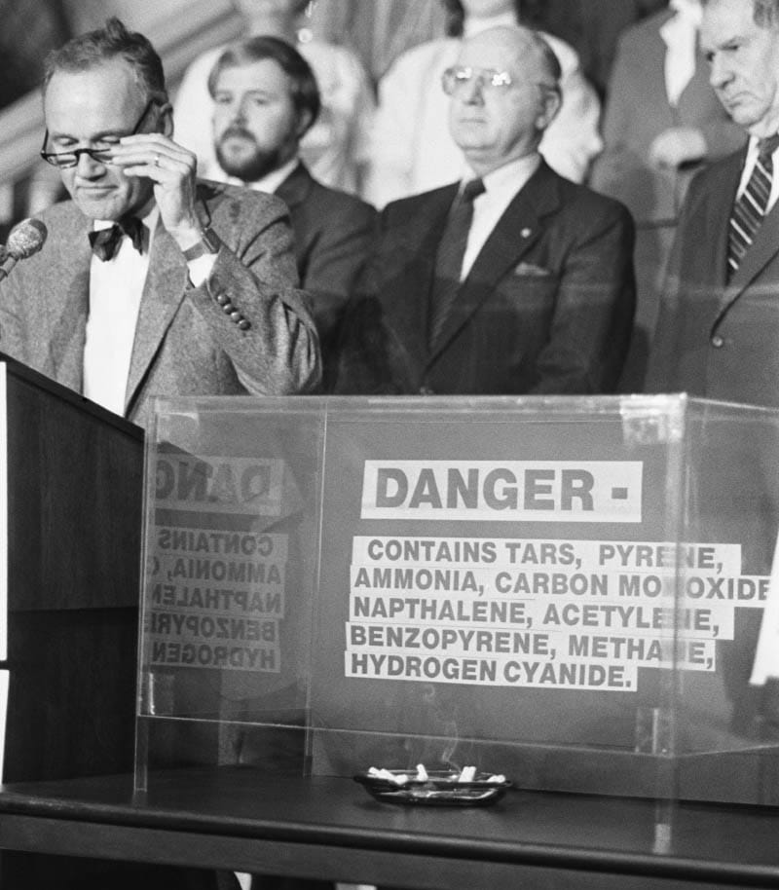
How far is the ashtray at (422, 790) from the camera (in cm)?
340.4
